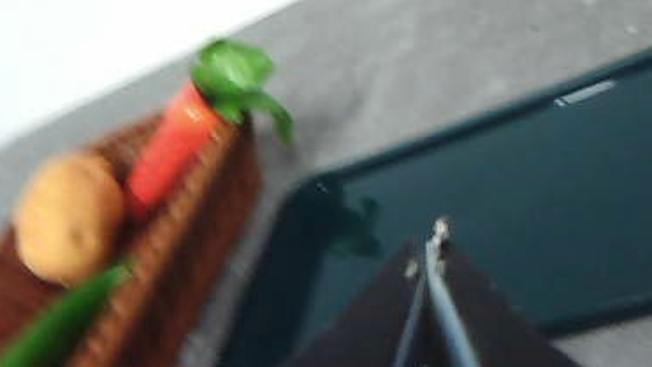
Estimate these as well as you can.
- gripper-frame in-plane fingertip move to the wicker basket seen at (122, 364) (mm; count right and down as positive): -139, 169
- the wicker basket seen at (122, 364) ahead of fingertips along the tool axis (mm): 192
